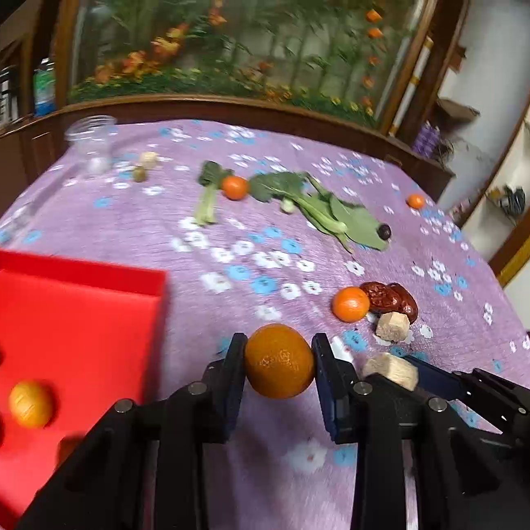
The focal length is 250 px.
> Verify: width of the orange at (279,363) > 50 millimeters?
No
> Between the dark round fruit at (383,230) and the red tray at (80,328), which is further from where the shot was taken?
The dark round fruit
